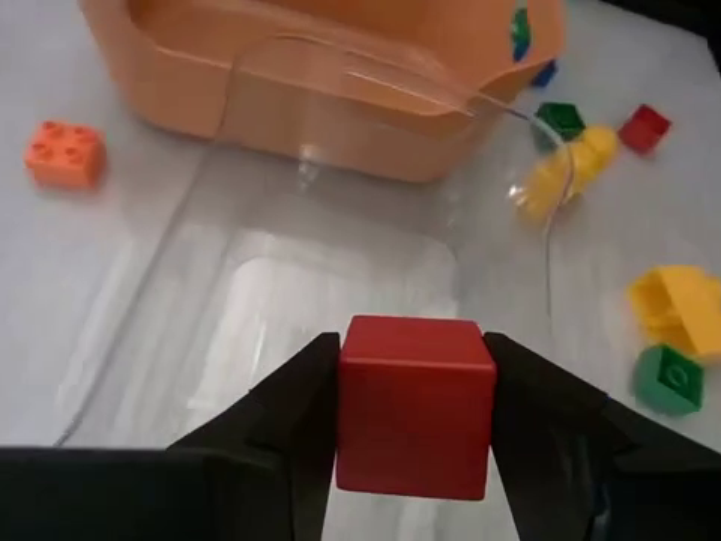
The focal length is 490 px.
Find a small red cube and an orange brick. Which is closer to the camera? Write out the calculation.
Small red cube: pixel (415, 403), depth ≈ 9.2 cm
Orange brick: pixel (65, 152), depth ≈ 27.1 cm
Depths: 9.2 < 27.1
Answer: small red cube
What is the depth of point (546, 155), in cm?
40.1
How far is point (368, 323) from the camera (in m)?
0.108
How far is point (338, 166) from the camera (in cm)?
33.1
